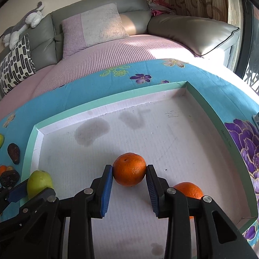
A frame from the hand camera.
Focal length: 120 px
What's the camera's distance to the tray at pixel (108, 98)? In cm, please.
about 18.4 cm

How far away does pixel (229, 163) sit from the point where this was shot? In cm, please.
about 11.4 cm

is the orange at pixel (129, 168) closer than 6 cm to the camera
no

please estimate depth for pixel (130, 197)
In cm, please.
about 12.1 cm

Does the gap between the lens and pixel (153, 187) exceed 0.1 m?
no

